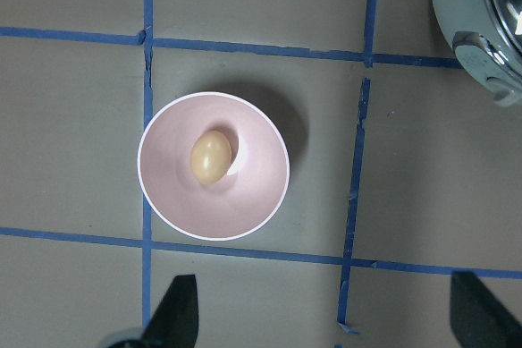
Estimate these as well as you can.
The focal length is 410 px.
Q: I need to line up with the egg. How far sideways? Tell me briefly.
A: About 3.7 inches to the left, I think.
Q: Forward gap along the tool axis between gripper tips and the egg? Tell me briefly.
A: Around 10.7 inches to go.
